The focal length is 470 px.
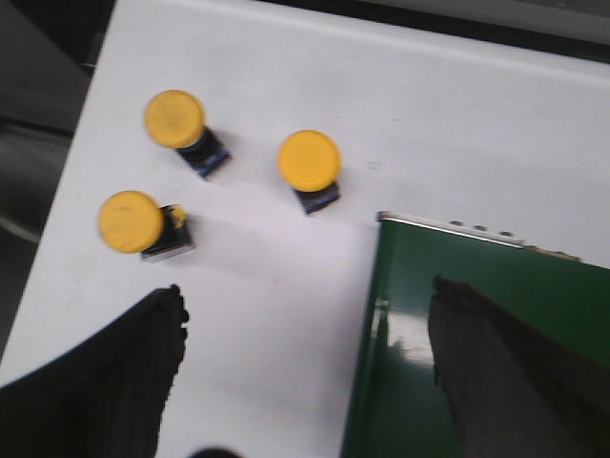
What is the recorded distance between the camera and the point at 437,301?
11.7 cm

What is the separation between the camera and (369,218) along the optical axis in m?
0.34

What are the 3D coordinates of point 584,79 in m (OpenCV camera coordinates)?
(0.213, -0.098, 0.360)

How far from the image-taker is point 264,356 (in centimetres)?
32.8

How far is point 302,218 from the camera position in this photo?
13.63 inches

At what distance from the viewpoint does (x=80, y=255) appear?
348 millimetres

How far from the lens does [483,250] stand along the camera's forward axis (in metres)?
0.27

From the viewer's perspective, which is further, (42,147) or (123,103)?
(42,147)

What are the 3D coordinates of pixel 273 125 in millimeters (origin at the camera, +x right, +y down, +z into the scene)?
(-26, -64, 363)

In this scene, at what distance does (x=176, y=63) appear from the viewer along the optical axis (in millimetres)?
377

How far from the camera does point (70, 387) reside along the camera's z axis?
70 millimetres

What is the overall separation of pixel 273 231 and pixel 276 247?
0.01 m

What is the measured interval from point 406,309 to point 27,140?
1.19 metres

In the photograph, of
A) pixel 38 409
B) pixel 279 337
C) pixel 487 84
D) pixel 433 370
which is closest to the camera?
pixel 38 409

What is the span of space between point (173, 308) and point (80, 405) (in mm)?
42

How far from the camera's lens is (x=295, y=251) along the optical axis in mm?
341

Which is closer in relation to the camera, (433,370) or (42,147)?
(433,370)

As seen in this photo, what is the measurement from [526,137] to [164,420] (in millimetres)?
329

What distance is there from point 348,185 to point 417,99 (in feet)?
0.28

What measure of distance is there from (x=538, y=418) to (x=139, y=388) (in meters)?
0.07

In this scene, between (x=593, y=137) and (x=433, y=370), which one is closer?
(x=433, y=370)

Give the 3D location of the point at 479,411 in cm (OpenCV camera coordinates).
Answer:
(3.4, 4.0, 9.3)

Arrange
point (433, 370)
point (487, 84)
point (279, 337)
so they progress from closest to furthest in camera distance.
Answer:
point (433, 370)
point (279, 337)
point (487, 84)
